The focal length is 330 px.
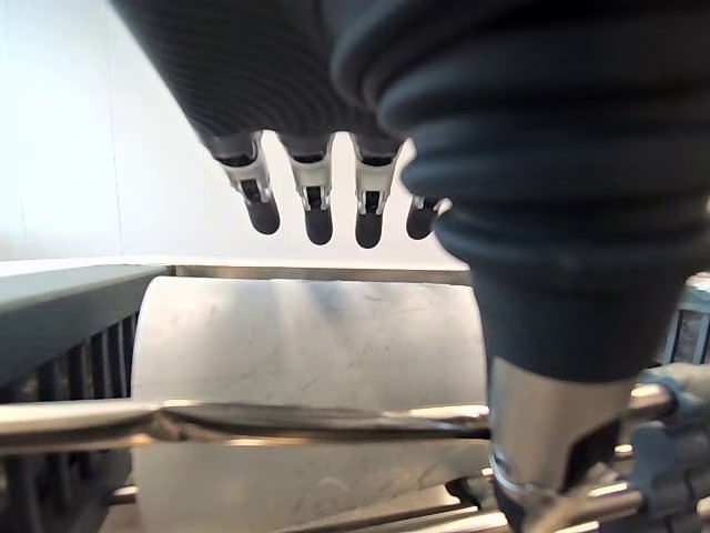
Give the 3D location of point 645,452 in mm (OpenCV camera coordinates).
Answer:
(58, 37, 68)

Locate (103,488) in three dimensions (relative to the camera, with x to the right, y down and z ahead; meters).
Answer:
(-0.085, 0.069, 0.107)

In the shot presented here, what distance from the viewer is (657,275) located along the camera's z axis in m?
0.051

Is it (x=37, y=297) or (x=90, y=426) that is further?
(x=37, y=297)

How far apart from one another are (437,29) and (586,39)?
0.064 ft

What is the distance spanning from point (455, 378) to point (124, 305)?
0.444 feet

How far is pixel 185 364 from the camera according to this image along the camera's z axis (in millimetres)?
93

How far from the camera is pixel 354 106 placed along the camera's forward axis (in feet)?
0.227

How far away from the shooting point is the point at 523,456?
0.071 metres

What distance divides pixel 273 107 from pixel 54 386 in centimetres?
10.1

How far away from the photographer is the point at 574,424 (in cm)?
6.5

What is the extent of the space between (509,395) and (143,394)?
89 millimetres

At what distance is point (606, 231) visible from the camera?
48 millimetres

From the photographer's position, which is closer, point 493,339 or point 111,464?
point 493,339

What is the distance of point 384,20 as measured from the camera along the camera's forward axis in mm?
47

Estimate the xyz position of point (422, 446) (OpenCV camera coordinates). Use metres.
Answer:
(0.016, 0.049, 0.096)

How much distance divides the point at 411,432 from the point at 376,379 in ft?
0.075

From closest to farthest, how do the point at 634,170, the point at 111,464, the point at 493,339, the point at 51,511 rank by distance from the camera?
1. the point at 634,170
2. the point at 493,339
3. the point at 51,511
4. the point at 111,464

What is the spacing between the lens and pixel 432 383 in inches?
4.16

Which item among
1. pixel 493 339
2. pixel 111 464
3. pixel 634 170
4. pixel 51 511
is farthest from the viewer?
pixel 111 464

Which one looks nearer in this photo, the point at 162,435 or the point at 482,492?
the point at 162,435

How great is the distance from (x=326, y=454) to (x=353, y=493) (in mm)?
17

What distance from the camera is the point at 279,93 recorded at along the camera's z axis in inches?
2.70
